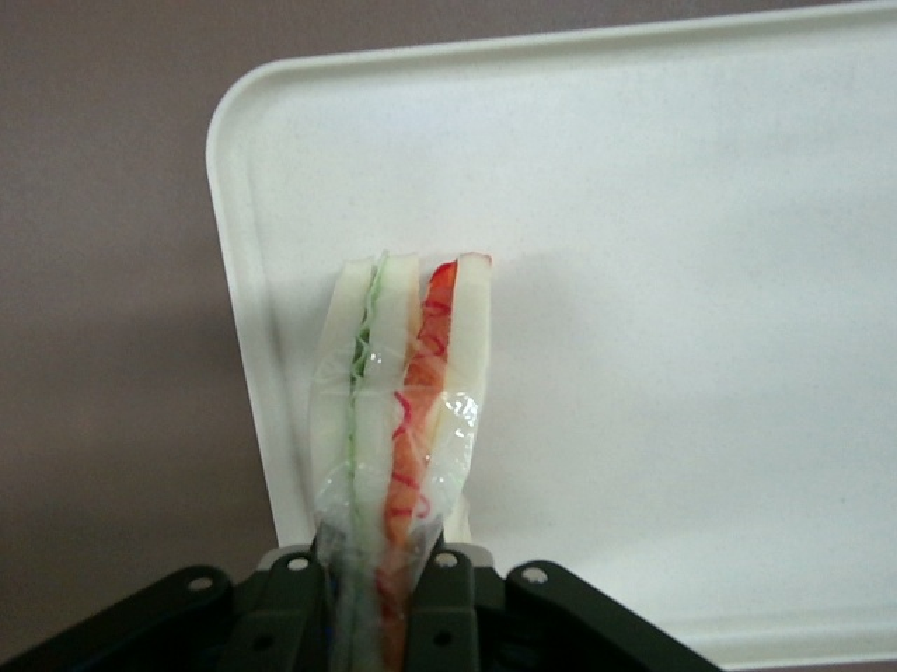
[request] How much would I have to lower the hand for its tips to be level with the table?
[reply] 2.8 inches
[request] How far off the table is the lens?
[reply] 8.6 inches
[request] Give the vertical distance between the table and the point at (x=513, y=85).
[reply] 0.0 inches
